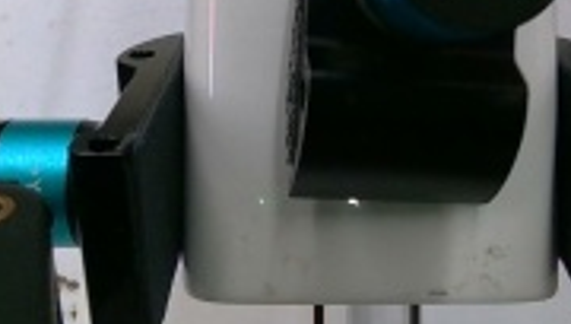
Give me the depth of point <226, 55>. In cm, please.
about 8.4 centimeters
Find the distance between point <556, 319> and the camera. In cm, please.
about 23.6 centimeters
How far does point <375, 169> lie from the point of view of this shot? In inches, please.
about 3.2 inches
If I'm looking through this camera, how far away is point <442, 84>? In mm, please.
about 77 millimeters
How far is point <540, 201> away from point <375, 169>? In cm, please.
about 2.4 centimeters
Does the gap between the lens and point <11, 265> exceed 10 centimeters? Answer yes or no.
no
